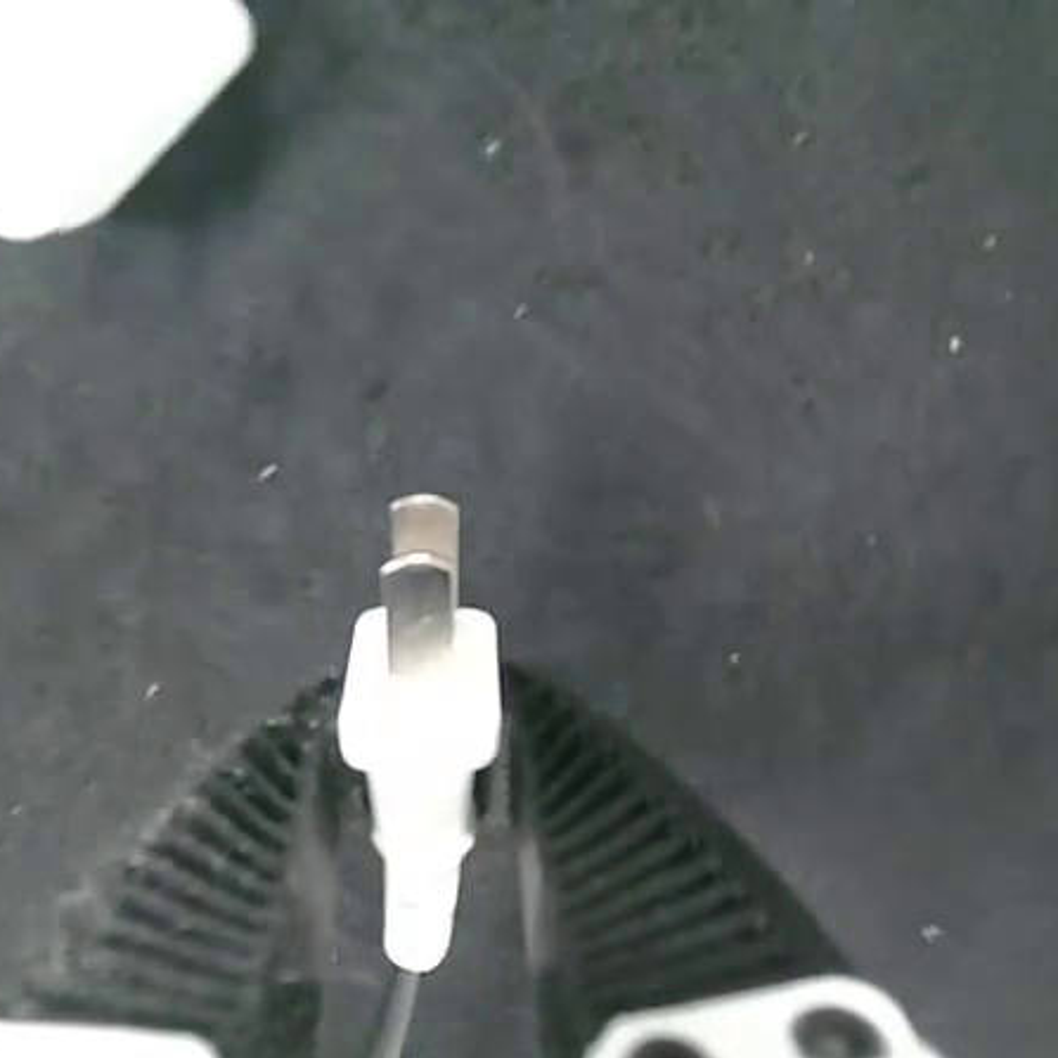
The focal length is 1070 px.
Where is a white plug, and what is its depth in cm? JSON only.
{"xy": [422, 704], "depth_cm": 12.0}
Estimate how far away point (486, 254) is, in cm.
12.2
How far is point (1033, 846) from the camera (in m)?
0.161
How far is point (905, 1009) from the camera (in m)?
0.173
